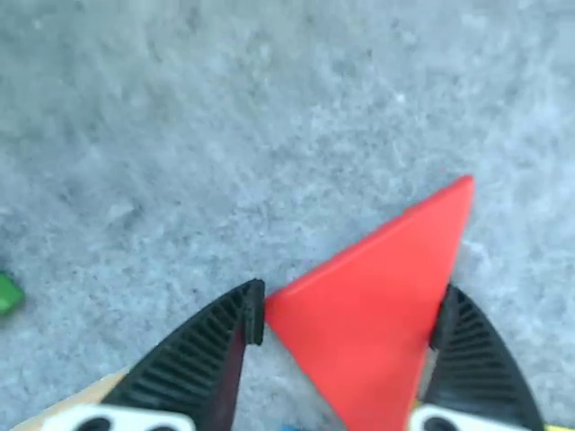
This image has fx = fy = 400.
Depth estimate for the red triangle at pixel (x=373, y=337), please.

About 11.4 cm.

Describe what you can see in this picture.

Two black ridged gripper fingers reach in from the bottom, with a flat red triangular piece between them. The surface below is mottled grey. A bit of green shows at the left edge, and parts of tan, blue and yellow pieces show along the bottom.

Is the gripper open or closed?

Partly open, with a red piece between its fingers.

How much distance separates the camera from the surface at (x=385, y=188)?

About 11.1 cm.

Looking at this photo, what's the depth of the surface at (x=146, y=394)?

About 8.0 cm.

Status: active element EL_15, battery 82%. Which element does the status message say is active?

The active element is EL_15.

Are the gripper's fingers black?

Yes, the fingers are black.

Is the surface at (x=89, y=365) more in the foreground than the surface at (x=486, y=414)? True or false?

False.

